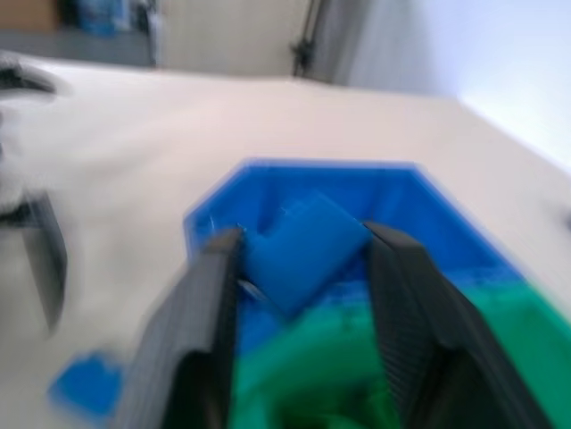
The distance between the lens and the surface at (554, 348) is 0.180 m.
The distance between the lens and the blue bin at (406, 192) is 0.285 m.
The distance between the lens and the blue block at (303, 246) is 0.090 m.
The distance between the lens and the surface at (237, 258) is 0.082 m.
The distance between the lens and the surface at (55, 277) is 0.162 m.
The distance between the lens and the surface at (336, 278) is 0.088 m.
